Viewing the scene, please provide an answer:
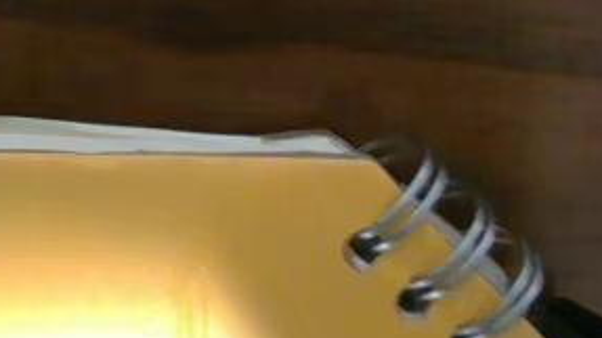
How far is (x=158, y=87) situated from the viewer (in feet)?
0.264

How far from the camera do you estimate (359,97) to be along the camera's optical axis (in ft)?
0.277

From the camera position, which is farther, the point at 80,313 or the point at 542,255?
the point at 542,255

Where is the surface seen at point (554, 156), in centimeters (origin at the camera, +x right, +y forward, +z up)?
(3.1, 9.1, 0.2)

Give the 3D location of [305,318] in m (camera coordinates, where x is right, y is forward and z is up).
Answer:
(0.000, 0.074, -0.016)

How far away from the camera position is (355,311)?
0.076 metres

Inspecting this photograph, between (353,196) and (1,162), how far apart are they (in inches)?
1.50

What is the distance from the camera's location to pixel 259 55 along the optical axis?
80 millimetres

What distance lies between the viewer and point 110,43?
0.253 ft

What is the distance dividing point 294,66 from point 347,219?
0.019 metres

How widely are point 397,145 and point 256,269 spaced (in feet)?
0.084

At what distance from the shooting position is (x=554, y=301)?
0.098 metres

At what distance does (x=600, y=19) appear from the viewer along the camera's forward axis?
83mm

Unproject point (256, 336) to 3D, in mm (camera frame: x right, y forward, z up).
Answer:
(-5, 73, -17)

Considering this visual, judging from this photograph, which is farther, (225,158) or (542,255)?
(542,255)

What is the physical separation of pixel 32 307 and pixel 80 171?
15mm

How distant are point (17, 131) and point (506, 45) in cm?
5.9

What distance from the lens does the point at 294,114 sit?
3.32 inches

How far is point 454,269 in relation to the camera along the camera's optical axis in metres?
0.078
